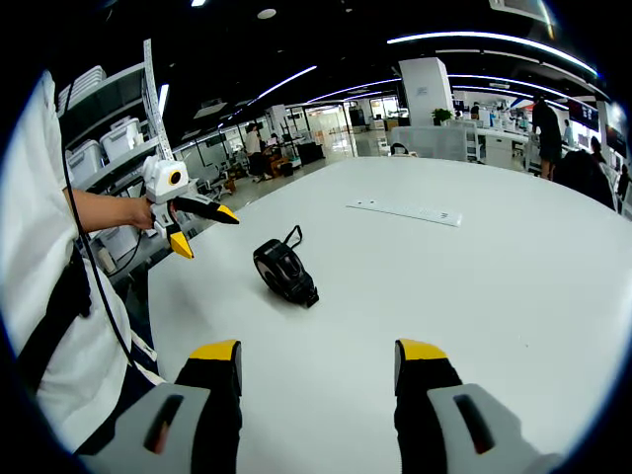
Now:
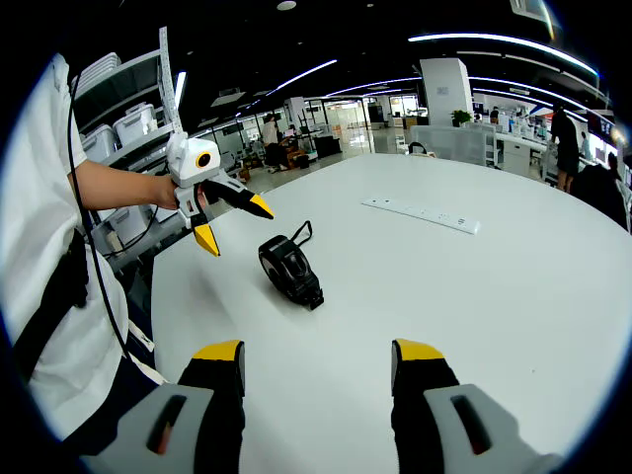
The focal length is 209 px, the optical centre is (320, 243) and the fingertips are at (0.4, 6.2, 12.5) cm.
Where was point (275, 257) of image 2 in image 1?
[270, 259]
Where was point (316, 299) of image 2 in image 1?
[311, 297]
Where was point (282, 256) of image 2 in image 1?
[277, 258]
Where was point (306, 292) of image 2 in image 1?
[302, 291]
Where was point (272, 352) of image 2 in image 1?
[272, 350]
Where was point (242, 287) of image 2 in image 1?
[238, 292]
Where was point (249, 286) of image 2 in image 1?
[245, 291]
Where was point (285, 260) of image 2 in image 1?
[280, 261]
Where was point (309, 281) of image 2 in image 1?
[304, 281]
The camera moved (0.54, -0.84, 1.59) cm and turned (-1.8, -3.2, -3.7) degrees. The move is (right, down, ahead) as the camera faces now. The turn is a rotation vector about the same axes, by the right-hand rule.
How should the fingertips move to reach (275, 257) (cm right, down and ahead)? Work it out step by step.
Match in image 1: (270, 259)
Lens distortion: small
Corrected for the turn = (270, 259) rotated by (1.8, 3.2, 3.7) degrees = (282, 249)
Shift in y = 249 - 257 = -8 px, too small to triangulate
Depth: about 26.3 cm
Right of the camera: about -5.8 cm
Down from the camera: about 1.7 cm
From the fingertips = (right, down, depth) - fingertips = (-5.8, 1.7, 26.3) - (0.4, 6.2, 12.5) = (-6.2, -4.5, 13.8) cm
Between the fingers? no
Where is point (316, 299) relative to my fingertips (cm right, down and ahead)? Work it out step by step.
Match in image 1: (311, 297)
Lens distortion: small
Corrected for the turn = (311, 297) rotated by (1.8, 3.2, 3.7) degrees = (319, 290)
Shift in y = 290 - 299 = -9 px, too small to triangulate
Depth: about 27.5 cm
Right of the camera = (x - centre x) * depth / focal length = (316 - 320) * 27.5 / 209 = -0.5 cm
Down from the camera = (y - centre y) * depth / focal length = (299 - 243) * 27.5 / 209 = 7.4 cm
From the fingertips = (right, down, depth) - fingertips = (-0.5, 7.4, 27.5) - (0.4, 6.2, 12.5) = (-0.9, 1.2, 15.0) cm
Between the fingers? no
